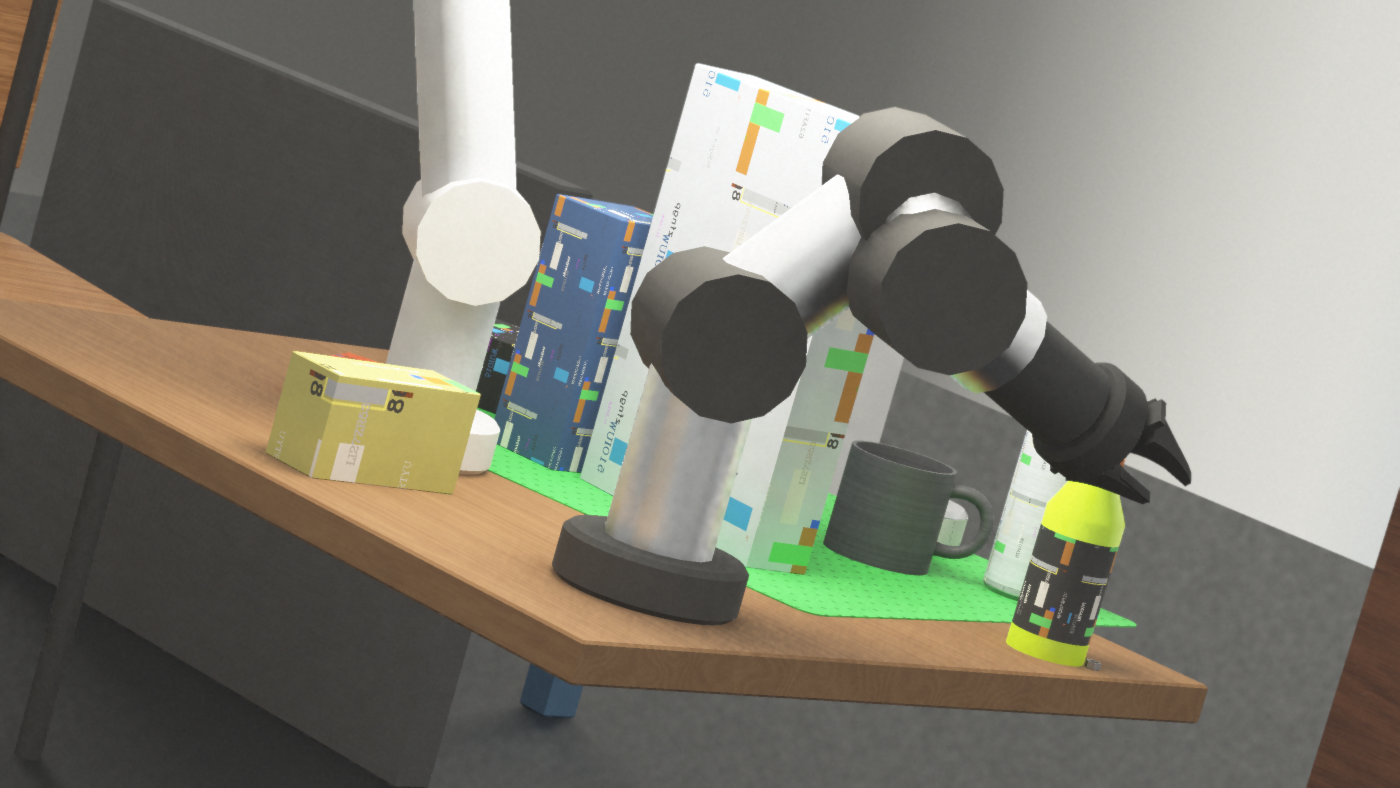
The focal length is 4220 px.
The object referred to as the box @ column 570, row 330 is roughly 0.6 feet long.
